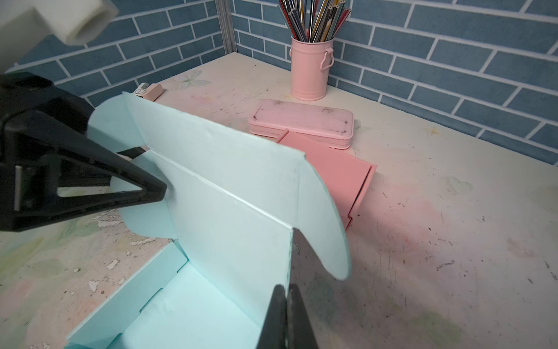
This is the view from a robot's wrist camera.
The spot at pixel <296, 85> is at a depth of 19 inches.
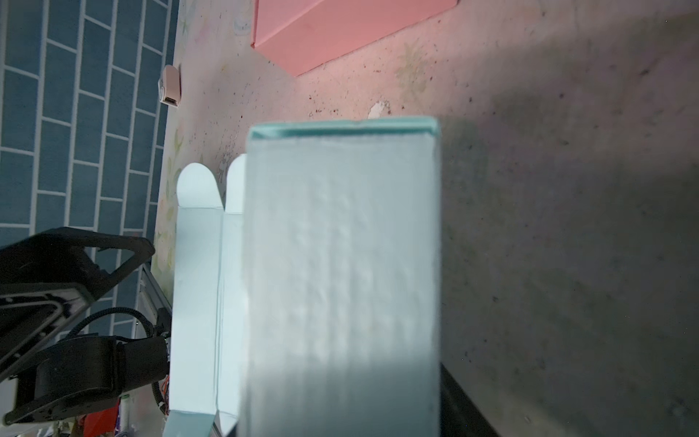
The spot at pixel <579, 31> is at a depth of 4 inches.
